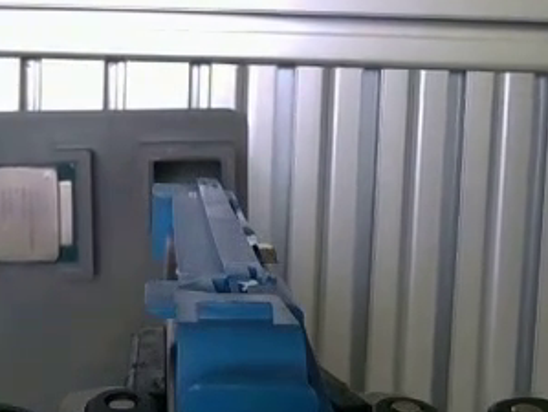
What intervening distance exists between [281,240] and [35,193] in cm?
11.6

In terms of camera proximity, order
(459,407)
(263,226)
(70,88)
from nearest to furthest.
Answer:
(70,88) → (263,226) → (459,407)

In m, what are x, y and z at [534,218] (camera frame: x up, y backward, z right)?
(-0.005, -0.367, 0.121)

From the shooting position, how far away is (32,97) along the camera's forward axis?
321 millimetres

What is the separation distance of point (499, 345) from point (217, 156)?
0.165m

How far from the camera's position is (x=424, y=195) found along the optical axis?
0.357m

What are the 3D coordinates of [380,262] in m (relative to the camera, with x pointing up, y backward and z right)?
(-0.026, -0.357, 0.049)

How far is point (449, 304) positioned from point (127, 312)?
0.153m

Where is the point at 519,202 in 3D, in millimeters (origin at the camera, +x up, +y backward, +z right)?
(3, -365, 114)

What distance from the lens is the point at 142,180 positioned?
1.074ft

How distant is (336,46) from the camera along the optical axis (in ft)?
1.117

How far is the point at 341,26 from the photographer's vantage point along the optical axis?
34.1 centimetres

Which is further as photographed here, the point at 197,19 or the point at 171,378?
the point at 197,19

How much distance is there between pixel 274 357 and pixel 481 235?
0.873 ft

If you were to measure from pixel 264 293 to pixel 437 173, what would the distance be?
0.785ft

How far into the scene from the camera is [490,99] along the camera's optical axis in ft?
1.170

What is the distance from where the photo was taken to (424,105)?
352mm

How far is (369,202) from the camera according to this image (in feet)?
1.165

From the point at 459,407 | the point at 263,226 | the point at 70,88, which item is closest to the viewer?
the point at 70,88

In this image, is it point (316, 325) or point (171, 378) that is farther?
point (316, 325)

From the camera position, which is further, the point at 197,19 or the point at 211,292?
the point at 197,19

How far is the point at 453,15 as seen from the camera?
1.139 feet

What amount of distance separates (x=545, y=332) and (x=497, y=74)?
0.125 meters
